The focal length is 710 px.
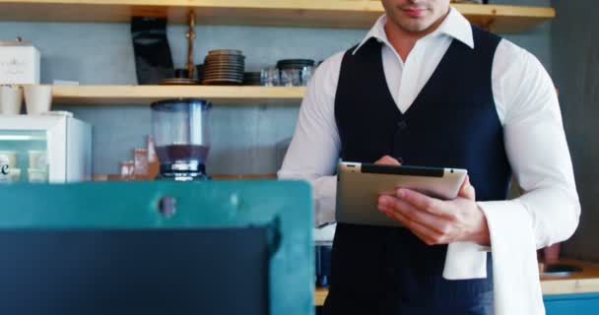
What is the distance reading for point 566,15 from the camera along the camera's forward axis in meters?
3.10

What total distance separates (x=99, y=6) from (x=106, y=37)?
0.29m

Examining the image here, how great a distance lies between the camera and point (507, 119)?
1.42 meters

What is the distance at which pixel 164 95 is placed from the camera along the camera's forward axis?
2725 mm

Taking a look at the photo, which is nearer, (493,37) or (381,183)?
(381,183)

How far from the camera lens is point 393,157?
148 cm

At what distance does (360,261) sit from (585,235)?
1.68m

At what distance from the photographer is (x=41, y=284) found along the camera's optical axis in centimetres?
44

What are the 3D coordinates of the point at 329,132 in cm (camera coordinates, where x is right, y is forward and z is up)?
(7, 160, 6)

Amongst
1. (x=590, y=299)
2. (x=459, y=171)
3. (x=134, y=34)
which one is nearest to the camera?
(x=459, y=171)

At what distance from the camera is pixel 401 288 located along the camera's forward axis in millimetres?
1428

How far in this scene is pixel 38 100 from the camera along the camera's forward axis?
266 centimetres

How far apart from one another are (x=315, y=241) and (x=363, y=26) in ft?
3.49

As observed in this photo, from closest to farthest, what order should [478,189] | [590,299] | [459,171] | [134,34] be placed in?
[459,171] → [478,189] → [590,299] → [134,34]

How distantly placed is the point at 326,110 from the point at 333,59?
147mm

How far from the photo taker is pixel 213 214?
0.42 meters

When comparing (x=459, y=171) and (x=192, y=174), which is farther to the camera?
(x=192, y=174)

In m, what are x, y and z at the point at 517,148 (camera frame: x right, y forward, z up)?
(0.42, 1.39, 0.02)

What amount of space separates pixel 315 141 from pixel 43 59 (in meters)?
1.84

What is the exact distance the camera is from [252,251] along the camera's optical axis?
426mm

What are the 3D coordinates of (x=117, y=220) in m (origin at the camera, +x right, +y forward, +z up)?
(-0.11, 0.42, -0.04)

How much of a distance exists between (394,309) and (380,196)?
0.30 meters

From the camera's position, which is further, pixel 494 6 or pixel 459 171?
pixel 494 6
